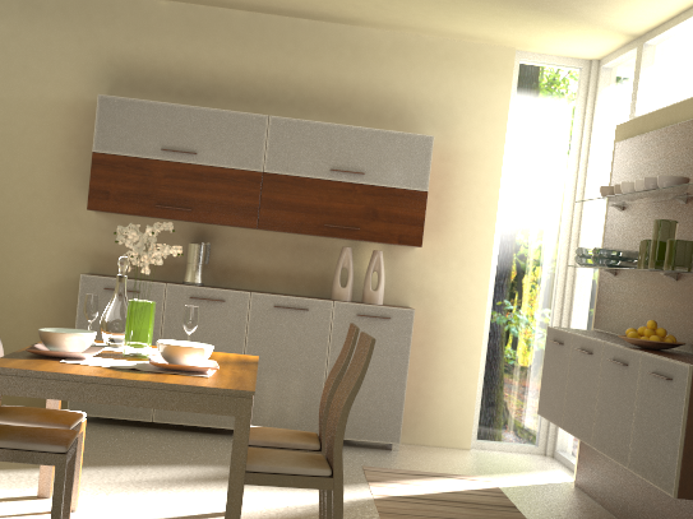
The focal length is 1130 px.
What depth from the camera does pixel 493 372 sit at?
8471 millimetres

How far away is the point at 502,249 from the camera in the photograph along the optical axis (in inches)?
333

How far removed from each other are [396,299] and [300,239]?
32.5 inches

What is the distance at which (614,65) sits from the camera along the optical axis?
809 cm

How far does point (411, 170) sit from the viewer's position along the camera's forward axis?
7.95 m

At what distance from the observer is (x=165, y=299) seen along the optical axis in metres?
7.85

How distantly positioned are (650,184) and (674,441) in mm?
1633

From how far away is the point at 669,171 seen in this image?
621cm

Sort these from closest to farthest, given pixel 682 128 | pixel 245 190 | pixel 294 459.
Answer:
pixel 294 459
pixel 682 128
pixel 245 190

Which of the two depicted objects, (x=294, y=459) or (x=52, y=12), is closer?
(x=294, y=459)

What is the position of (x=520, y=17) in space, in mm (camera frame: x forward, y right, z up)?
(7361, 1125, 1565)

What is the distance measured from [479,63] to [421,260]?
4.94 ft

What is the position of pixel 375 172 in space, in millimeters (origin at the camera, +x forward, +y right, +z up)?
(7939, 208, 603)

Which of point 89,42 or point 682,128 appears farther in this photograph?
point 89,42

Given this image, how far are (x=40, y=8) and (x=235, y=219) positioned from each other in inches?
80.0

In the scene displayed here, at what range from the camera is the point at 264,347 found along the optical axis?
7897 millimetres

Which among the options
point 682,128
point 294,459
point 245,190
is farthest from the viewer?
point 245,190

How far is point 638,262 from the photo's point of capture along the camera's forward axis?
5.92 meters

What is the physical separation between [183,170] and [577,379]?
3139mm

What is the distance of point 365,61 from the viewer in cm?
827

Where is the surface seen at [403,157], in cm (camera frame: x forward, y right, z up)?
(795, 40, 71)

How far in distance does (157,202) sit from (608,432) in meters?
3.64
